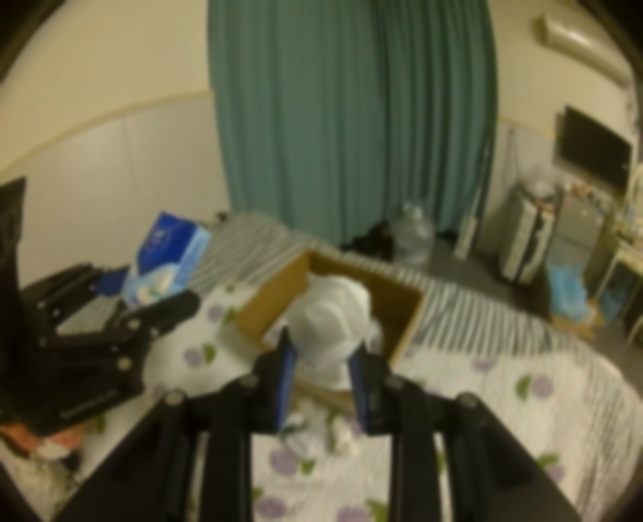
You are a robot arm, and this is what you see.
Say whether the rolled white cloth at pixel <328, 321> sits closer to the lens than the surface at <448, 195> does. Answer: yes
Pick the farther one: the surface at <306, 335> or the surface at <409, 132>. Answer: surface at <409, 132>
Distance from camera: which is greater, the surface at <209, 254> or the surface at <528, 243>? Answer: surface at <528, 243>
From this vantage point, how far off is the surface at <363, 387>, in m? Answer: 0.077
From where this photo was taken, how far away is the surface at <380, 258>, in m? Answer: 1.702
